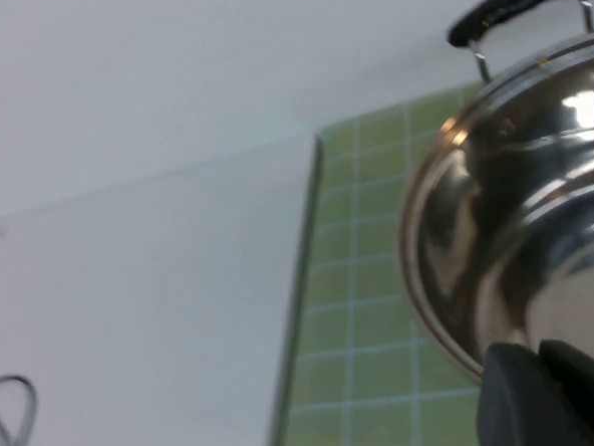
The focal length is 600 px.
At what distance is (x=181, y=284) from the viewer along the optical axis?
610 mm

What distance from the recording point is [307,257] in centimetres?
57.0

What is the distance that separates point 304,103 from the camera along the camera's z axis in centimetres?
61.9

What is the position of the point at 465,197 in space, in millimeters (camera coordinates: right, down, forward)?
(114, -17, 415)

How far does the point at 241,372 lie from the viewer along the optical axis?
1.667 ft

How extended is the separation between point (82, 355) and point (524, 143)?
1.496ft

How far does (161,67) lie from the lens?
603 mm

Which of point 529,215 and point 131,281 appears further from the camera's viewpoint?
point 131,281

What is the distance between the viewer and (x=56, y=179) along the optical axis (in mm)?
764

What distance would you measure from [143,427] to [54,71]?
14.34 inches

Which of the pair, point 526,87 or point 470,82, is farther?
point 470,82

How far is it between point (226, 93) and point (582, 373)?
0.557 metres

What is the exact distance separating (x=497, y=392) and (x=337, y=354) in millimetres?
392

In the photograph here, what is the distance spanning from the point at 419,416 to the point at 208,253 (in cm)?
28.5

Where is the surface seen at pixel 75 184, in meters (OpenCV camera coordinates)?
(-0.279, -0.049, 0.767)

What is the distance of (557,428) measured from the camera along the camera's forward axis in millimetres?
81

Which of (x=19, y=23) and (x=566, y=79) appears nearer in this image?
(x=566, y=79)

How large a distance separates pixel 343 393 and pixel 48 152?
0.472 meters

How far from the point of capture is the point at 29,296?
28.04 inches

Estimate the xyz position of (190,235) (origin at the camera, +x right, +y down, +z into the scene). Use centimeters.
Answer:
(-11.5, 1.4, 65.2)

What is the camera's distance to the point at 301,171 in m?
0.636
